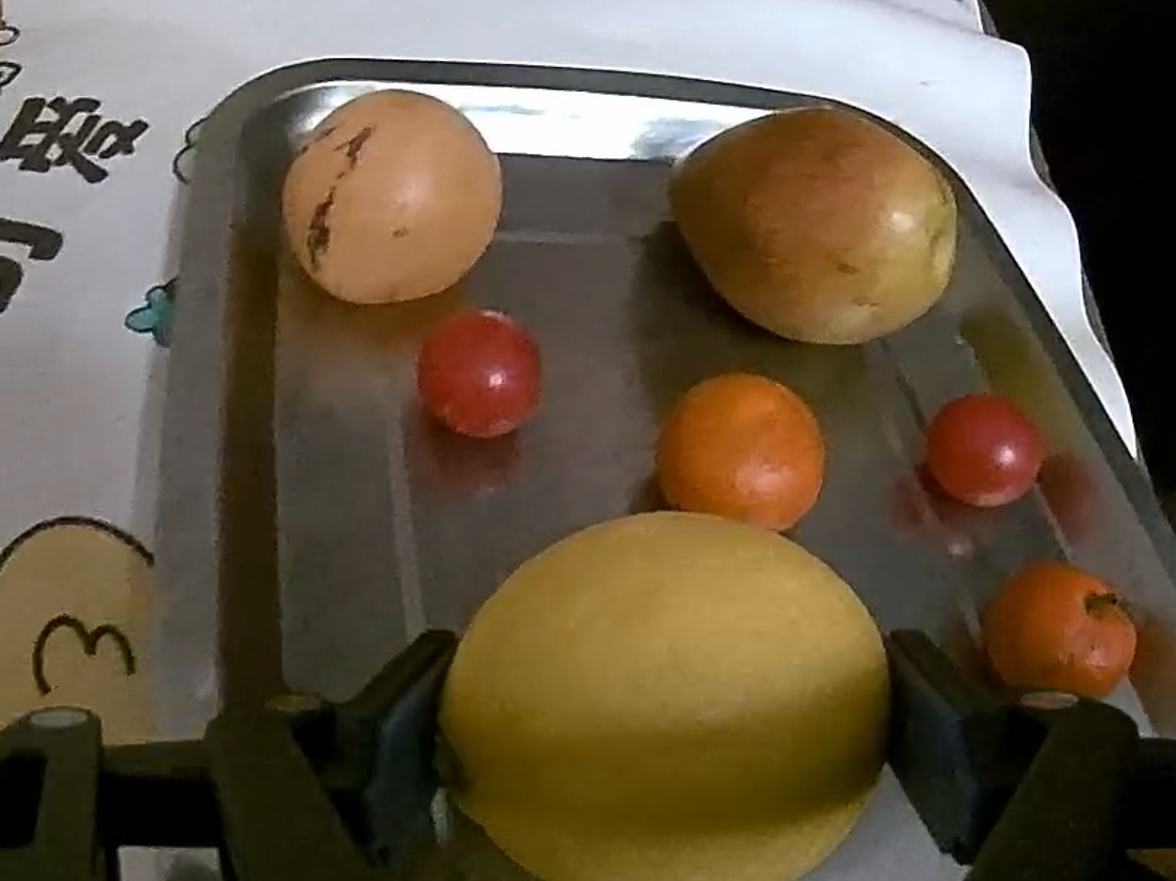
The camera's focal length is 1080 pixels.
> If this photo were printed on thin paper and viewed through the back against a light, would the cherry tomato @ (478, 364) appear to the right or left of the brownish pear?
right
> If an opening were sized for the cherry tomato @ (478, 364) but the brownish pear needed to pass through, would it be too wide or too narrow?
too narrow
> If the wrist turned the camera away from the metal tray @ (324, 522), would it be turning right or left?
right
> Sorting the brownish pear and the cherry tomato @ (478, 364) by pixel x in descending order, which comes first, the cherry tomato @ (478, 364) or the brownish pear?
the brownish pear
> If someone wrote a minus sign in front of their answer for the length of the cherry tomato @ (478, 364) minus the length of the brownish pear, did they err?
no
